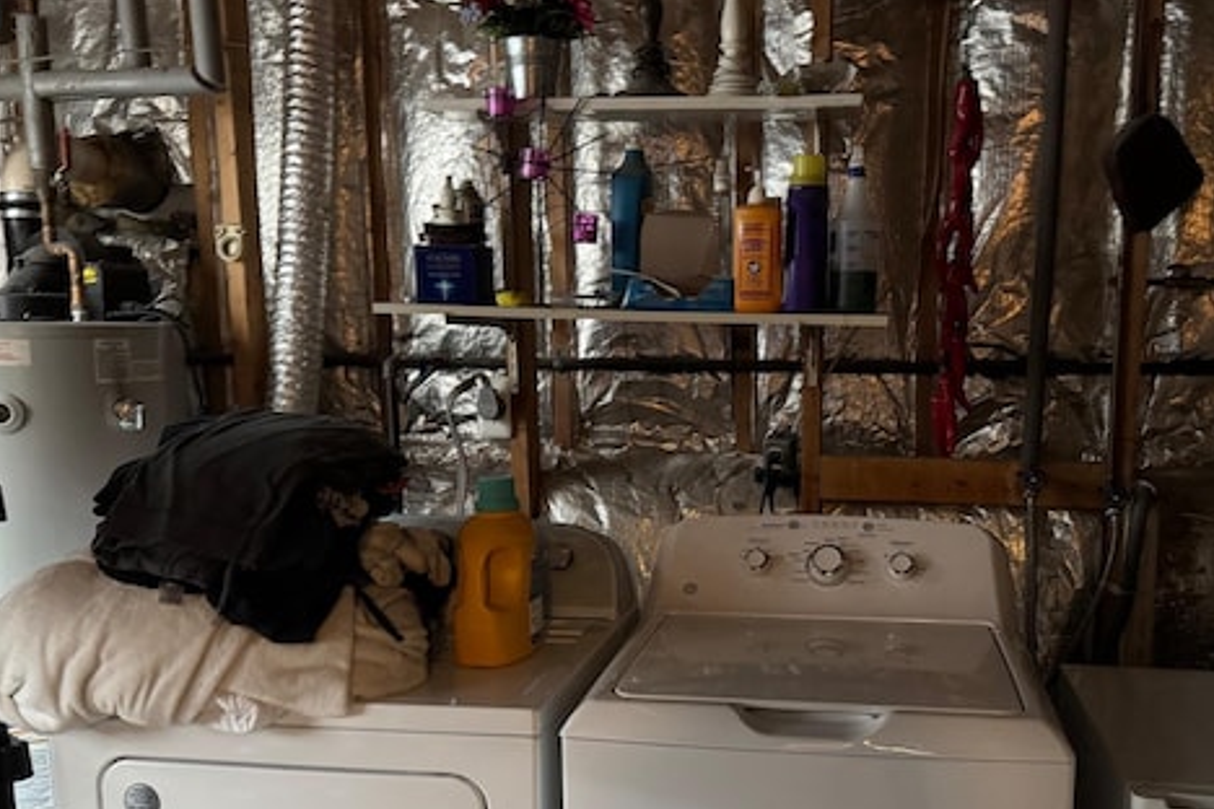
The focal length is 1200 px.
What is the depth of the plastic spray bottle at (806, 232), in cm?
200.2
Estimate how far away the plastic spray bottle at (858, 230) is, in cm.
201.0
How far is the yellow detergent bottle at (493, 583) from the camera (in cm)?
166.8
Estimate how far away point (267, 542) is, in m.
1.52
